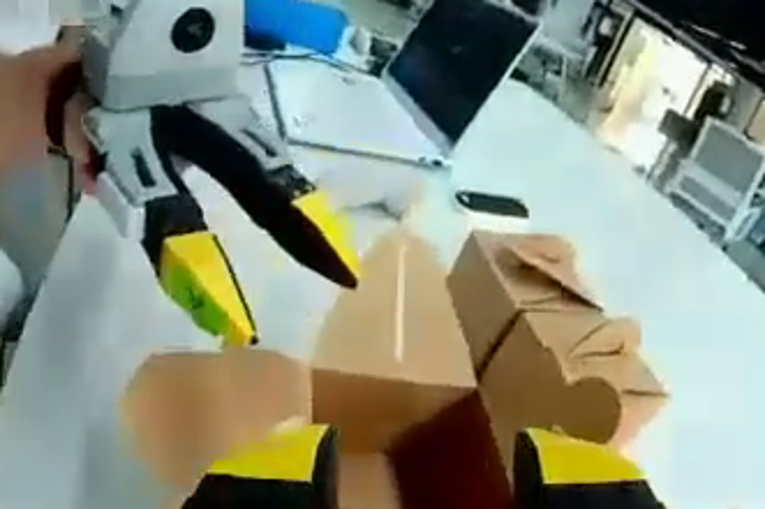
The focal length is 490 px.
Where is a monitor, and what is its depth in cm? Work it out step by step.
Location: (468, 40)
Edges: (421, 110), (494, 2)
Apparent span = sqrt((494 - 421)^2 + (110 - 2)^2) = 130 px
Physical span ≈ 21.9 cm
Depth = focal length * physical span / apparent span = 490 * 21.9 / 130 = 82.5 cm
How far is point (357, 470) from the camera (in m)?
0.271
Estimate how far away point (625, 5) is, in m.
5.035
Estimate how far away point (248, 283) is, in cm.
37.5
